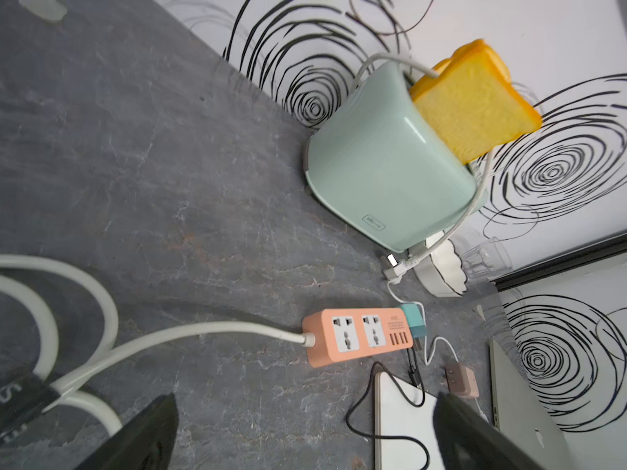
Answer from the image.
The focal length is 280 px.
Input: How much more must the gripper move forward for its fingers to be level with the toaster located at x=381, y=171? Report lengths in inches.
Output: Something like 10.9 in.
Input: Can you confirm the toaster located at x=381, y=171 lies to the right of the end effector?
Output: Yes
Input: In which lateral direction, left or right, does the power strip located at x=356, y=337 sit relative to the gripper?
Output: Right!
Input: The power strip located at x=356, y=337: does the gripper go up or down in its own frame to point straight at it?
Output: Move down.
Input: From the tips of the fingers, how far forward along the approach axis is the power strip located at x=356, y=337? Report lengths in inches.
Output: 6.4 in more.
